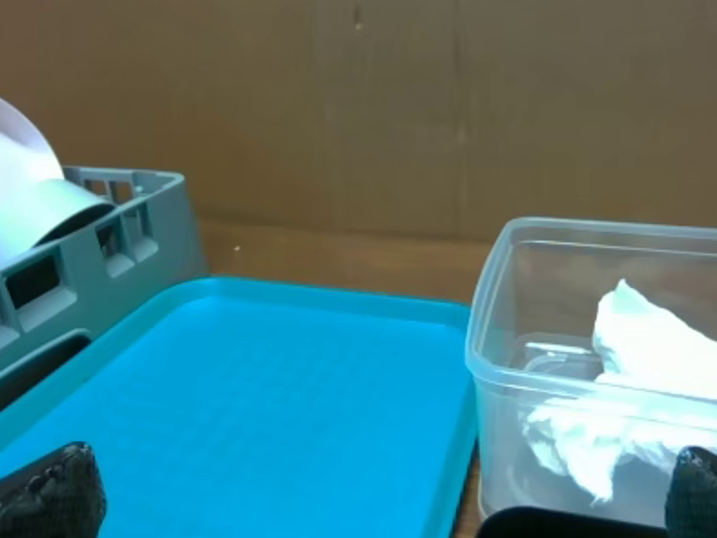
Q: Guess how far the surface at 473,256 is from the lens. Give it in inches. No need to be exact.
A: roughly 24 in
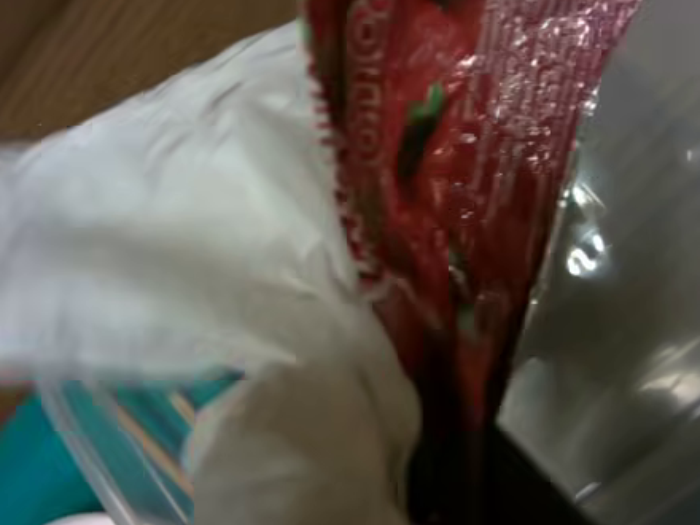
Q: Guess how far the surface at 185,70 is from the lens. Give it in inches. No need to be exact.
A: roughly 11 in
